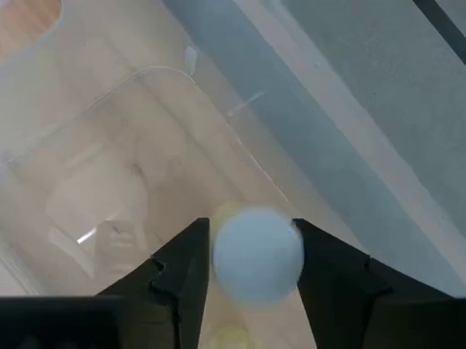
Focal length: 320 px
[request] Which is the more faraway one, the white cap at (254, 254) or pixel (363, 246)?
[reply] Pixel (363, 246).
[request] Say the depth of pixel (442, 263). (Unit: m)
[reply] 0.171 m.
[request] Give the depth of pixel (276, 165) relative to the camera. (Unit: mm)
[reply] 162 mm.
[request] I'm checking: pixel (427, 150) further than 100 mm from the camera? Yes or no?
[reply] Yes.
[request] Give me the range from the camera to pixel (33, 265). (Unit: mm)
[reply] 142 mm.
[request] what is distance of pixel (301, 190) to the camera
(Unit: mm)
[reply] 163 mm.
